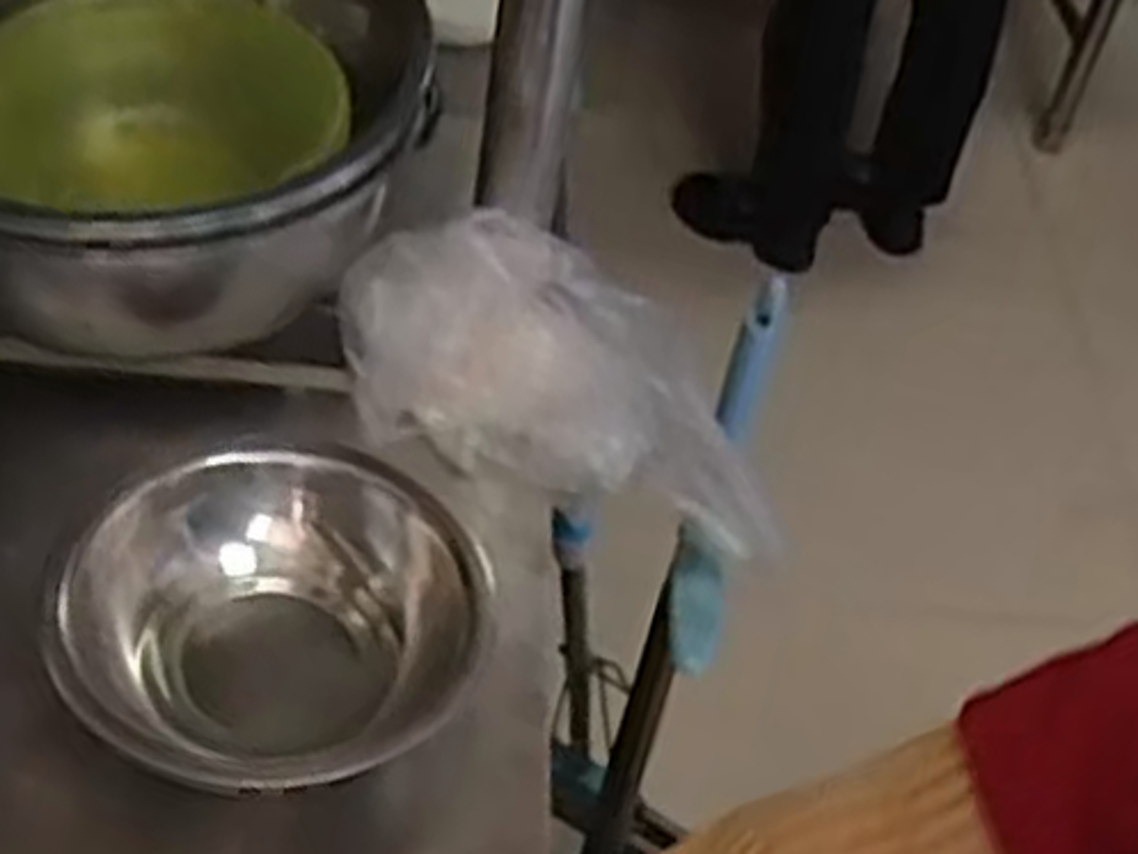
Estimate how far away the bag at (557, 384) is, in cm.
78.3
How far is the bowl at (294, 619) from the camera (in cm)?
65.3
